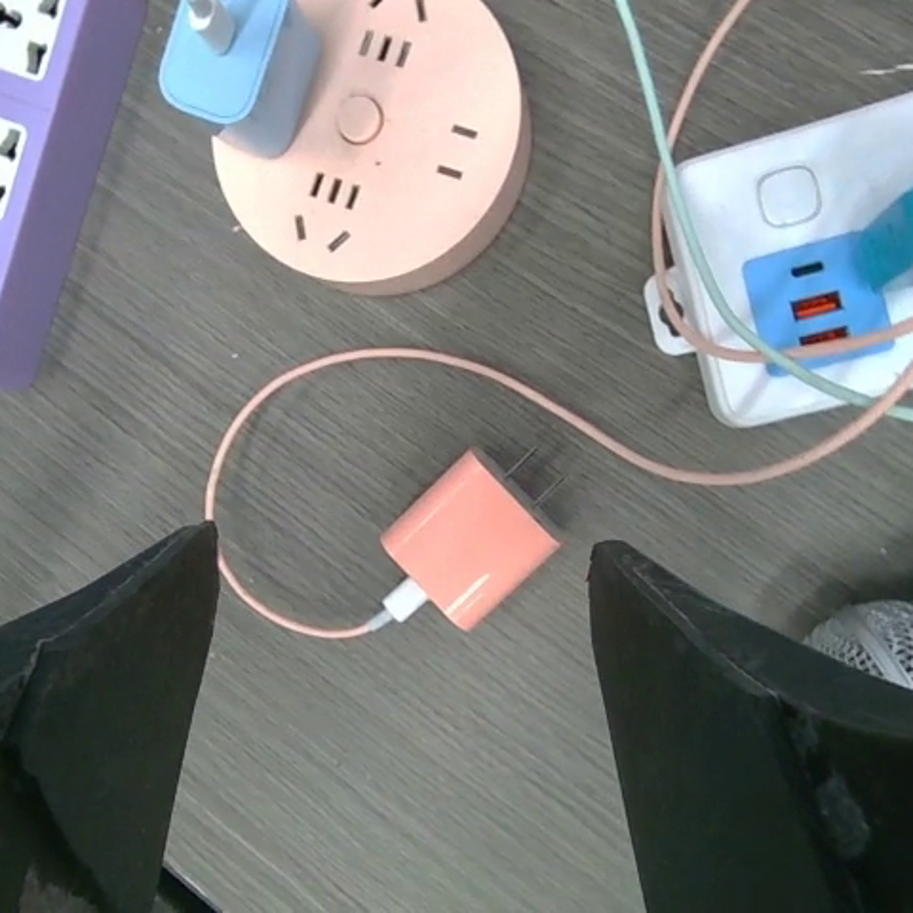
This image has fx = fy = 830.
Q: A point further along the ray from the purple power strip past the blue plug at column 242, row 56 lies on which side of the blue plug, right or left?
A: Right
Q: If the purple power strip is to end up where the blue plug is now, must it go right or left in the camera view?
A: Right
